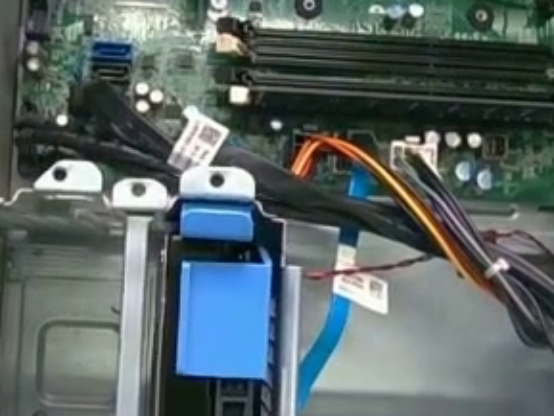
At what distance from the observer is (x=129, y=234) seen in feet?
0.577

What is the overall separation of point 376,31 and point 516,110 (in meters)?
0.067

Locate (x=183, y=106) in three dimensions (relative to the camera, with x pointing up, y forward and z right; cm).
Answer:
(4.3, 31.7, -4.0)

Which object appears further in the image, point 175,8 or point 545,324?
point 175,8

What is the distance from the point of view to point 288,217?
10.51 inches

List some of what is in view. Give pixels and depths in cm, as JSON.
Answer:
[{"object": "disk", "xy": [221, 317], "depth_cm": 17.3}]

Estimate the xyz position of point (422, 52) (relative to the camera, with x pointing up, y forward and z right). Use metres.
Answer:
(0.065, 0.326, 0.060)

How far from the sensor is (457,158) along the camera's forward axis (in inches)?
12.95

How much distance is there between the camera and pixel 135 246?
6.92 inches

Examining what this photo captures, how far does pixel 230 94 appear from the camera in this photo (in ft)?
0.986

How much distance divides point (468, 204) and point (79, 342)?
0.577 ft

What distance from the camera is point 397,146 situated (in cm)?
30.7

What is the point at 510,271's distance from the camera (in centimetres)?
27.6

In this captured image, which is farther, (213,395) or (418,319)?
(418,319)

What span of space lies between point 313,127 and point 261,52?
0.038 m

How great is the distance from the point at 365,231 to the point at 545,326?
6.8 centimetres

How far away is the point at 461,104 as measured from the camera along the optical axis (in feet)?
1.006

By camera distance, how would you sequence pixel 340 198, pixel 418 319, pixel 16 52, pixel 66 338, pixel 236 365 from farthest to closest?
pixel 418 319, pixel 66 338, pixel 16 52, pixel 340 198, pixel 236 365
